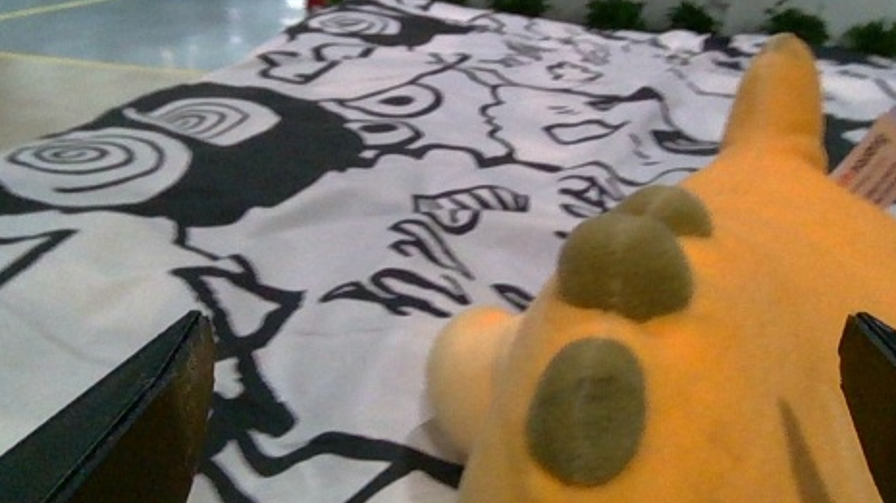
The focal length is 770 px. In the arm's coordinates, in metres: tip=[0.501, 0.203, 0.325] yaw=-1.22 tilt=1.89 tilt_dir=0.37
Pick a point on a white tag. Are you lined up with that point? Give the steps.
White tag: at (889, 160)
Spot straight below the gripper: (506, 462)
Error right in the picture: about 0.147 m
Error up in the picture: about 0.173 m
Picture right, in the arm's axes = (cos(yaw), sin(yaw)) = (cos(-1.22), sin(-1.22)) = (0.344, -0.939)
Picture up, in the arm's axes = (-sin(yaw), cos(yaw)) = (0.939, 0.344)
Move = error right * picture right + error up * picture up = 0.147 * (0.344, -0.939) + 0.173 * (0.939, 0.344) = (0.213, -0.079) m
New position = tip + move = (0.501, 0.203) + (0.213, -0.079) = (0.714, 0.124) m
Distance to move = sqrt(0.213^2 + (-0.079)^2) = 0.227 m
Lined up (within 0.02 m)? 0.227 >= 0.02, so no
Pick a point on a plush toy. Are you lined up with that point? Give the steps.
Plush toy: at (654, 432)
Spot straight below the gripper: (506, 462)
Error right in the picture: about 0.021 m
Error up in the picture: about 0.004 m
Picture right, in the arm's axes = (cos(yaw), sin(yaw)) = (cos(-1.22), sin(-1.22)) = (0.344, -0.939)
Picture up, in the arm's axes = (-sin(yaw), cos(yaw)) = (0.939, 0.344)
Move = error right * picture right + error up * picture up = 0.021 * (0.344, -0.939) + 0.004 * (0.939, 0.344) = (0.011, -0.018) m
New position = tip + move = (0.501, 0.203) + (0.011, -0.018) = (0.512, 0.185) m
Distance to move = sqrt(0.011^2 + (-0.018)^2) = 0.021 m
Lined up (within 0.02 m)? 0.021 >= 0.02, so no
